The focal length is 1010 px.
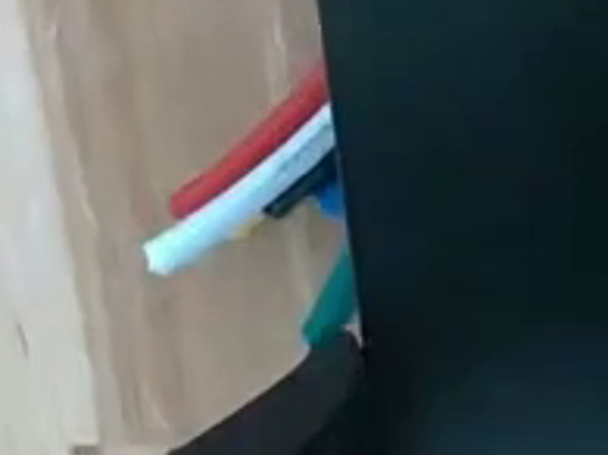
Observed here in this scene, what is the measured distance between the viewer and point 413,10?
0.271ft

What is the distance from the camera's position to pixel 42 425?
6.69 inches

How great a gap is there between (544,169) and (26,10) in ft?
0.32

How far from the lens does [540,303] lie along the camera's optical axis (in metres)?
0.09

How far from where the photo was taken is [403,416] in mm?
95

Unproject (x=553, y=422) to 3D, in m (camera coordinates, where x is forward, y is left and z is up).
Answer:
(0.090, -0.023, -0.018)

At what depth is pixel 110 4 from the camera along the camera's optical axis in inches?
6.02

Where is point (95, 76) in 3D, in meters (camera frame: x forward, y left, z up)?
(0.156, 0.029, 0.022)

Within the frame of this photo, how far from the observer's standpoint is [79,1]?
0.15m

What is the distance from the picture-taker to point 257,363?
0.515 ft

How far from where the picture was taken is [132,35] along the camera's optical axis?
0.15 metres

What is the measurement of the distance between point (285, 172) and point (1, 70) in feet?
0.15

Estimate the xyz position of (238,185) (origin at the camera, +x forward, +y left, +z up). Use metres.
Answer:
(0.146, 0.008, 0.006)

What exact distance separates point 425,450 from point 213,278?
0.07 metres

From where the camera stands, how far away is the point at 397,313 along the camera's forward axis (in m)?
0.09

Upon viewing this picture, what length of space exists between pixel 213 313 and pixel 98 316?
0.060 ft

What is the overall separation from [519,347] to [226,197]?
66 millimetres
